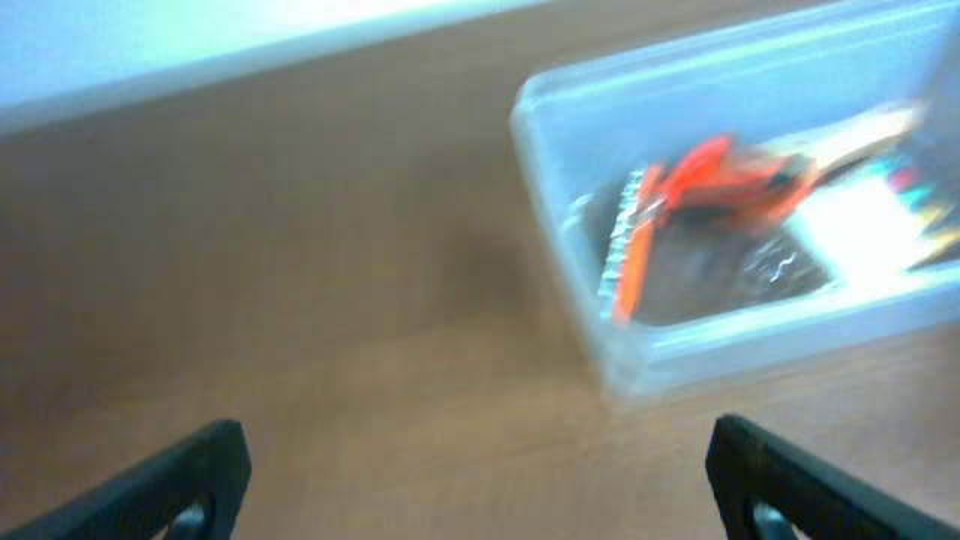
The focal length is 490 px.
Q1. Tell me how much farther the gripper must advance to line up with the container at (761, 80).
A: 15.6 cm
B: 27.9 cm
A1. B

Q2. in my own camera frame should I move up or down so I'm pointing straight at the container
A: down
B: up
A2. B

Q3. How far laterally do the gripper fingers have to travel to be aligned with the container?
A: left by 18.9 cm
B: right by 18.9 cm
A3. B

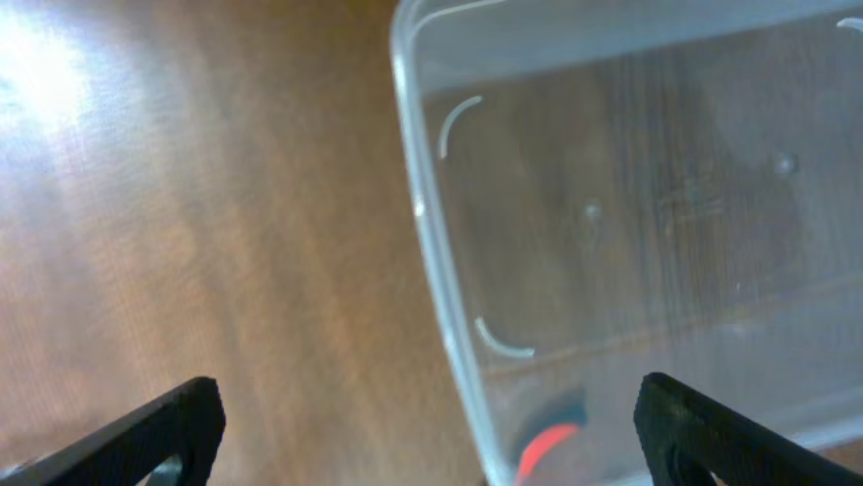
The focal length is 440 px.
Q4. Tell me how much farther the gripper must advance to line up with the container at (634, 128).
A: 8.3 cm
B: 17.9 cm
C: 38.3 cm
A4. B

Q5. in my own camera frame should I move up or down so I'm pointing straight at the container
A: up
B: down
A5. A

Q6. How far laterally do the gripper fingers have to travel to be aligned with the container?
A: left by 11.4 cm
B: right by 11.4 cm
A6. B

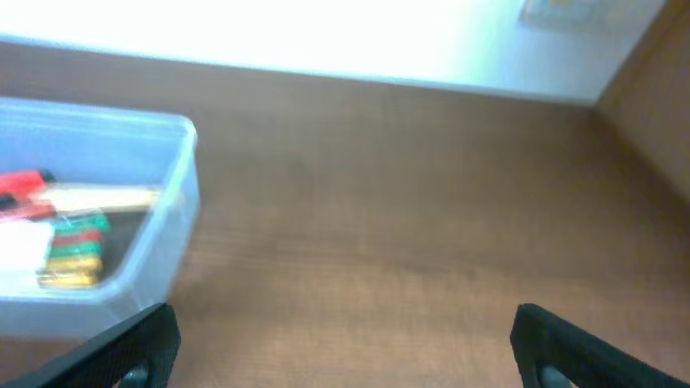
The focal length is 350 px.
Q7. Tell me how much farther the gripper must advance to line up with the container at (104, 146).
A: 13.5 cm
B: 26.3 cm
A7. B

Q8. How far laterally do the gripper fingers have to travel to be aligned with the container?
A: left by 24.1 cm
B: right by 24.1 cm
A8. A

